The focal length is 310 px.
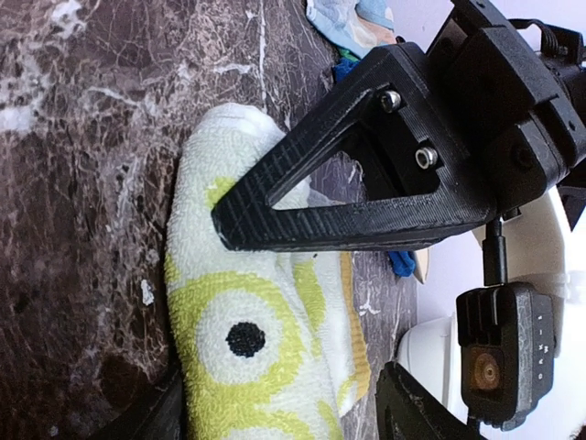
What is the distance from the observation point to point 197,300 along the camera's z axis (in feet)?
0.27

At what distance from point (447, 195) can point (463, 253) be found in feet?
1.88

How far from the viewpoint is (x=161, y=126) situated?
102mm

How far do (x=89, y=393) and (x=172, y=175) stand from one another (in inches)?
2.98

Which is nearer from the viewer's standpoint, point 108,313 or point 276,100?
point 108,313

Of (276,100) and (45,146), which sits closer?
(45,146)

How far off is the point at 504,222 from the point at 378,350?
0.24 m

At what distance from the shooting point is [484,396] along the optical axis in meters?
0.09

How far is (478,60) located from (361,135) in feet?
0.17

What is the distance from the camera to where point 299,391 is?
0.07 metres

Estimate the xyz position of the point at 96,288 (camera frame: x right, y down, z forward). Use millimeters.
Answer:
(-52, 19, 75)

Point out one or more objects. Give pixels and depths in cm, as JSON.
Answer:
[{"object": "yellow-green towel", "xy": [211, 302], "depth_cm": 7.9}]

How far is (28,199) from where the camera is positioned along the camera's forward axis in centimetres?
6.0

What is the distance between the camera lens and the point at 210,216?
3.53 inches

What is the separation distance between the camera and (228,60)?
139mm

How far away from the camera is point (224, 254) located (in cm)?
8.6

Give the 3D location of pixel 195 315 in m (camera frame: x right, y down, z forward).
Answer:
(-0.024, 0.026, 0.080)

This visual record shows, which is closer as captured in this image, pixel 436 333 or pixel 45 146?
pixel 45 146
